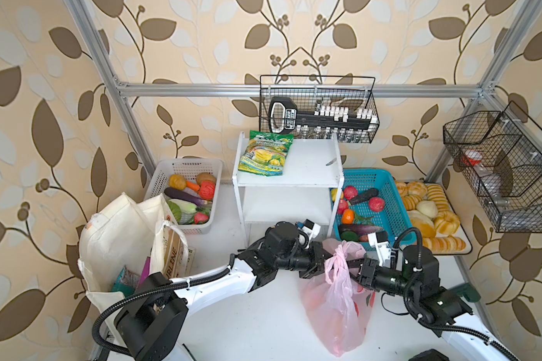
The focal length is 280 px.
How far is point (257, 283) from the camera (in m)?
0.62
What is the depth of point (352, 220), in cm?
104.3
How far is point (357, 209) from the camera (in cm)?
113.5
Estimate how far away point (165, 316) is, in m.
0.44
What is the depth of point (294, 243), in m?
0.64
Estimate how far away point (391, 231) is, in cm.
104.3
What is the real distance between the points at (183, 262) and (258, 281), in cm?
30.6
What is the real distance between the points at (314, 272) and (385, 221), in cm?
50.8
